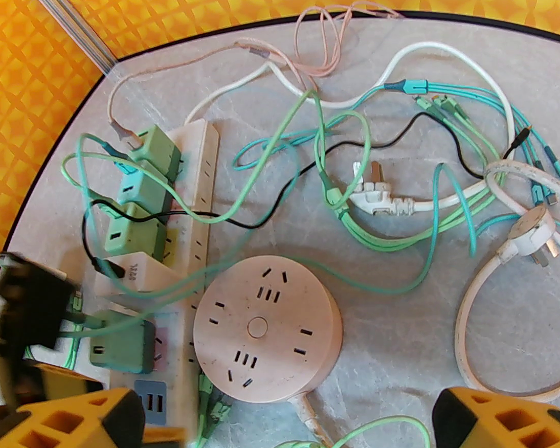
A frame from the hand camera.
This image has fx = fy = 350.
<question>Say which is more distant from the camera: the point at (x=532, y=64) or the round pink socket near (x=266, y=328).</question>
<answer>The point at (x=532, y=64)</answer>
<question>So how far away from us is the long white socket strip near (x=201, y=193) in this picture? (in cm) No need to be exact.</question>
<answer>30cm</answer>
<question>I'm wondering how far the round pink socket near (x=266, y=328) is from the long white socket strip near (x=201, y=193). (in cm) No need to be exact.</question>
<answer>14cm</answer>
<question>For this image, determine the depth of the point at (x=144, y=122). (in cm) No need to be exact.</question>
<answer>43cm</answer>
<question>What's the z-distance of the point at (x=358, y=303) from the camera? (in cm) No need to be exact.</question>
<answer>23cm</answer>
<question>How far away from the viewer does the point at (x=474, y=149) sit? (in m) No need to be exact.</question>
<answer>0.25m</answer>
